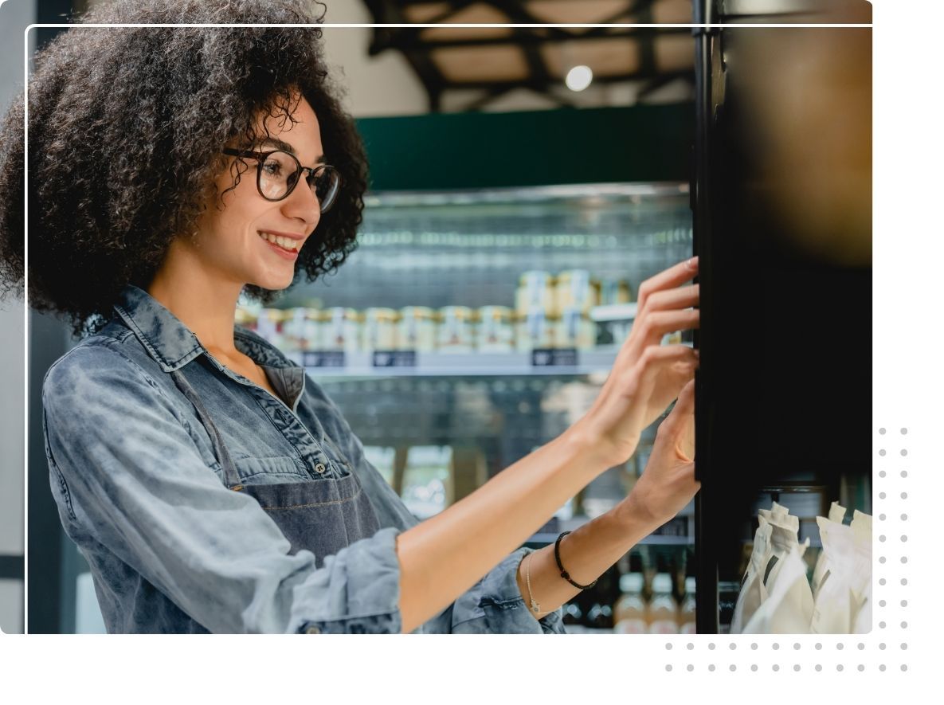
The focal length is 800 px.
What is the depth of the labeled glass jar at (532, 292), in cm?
235.5
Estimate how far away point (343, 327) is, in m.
2.37
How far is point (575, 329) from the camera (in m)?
2.31
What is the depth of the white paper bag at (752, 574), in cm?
110.9
